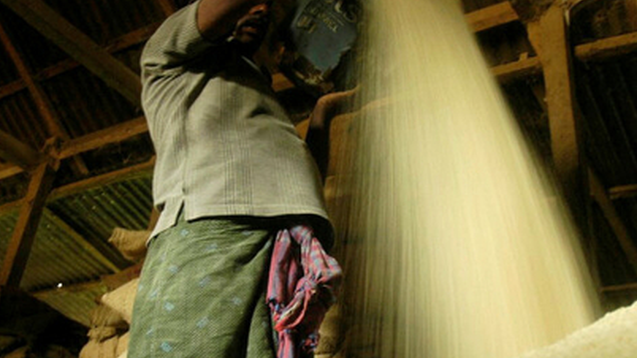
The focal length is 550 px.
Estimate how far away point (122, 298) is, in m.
2.551
